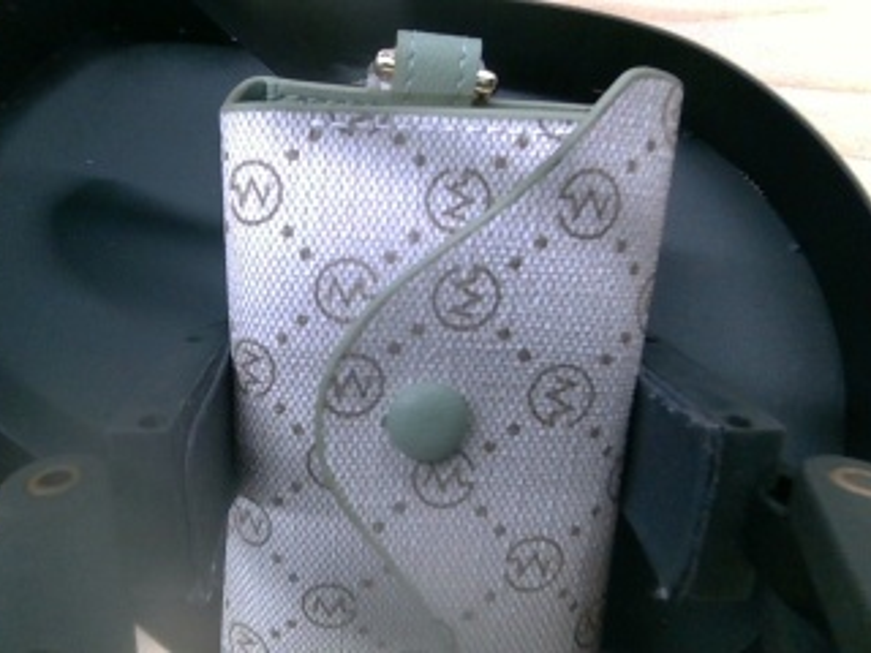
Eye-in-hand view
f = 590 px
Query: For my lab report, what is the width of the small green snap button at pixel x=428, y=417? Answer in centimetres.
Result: Around 1.1 centimetres.
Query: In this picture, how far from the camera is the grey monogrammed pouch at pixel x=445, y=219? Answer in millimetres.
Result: Around 73 millimetres.
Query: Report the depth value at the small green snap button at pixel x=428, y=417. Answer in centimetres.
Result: Around 7.7 centimetres.
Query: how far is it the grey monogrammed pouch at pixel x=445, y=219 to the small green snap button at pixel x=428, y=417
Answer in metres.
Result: Around 0.025 metres.
